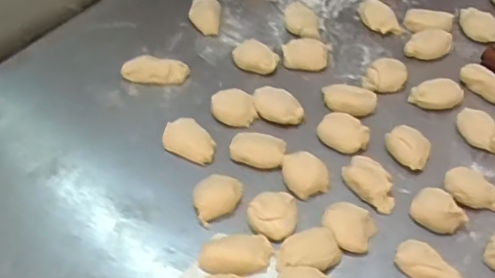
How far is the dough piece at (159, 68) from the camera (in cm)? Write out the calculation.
Endpoints: (121, 68), (190, 71)
Real size ≈ 9.7 cm
Size in the image = sqrt((190 - 121)^2 + (71 - 68)^2) = 69 px
Focal length ≈ 570 px
Depth = focal length * real size / size in the image = 570 * 9.7 / 69 = 80.1 cm
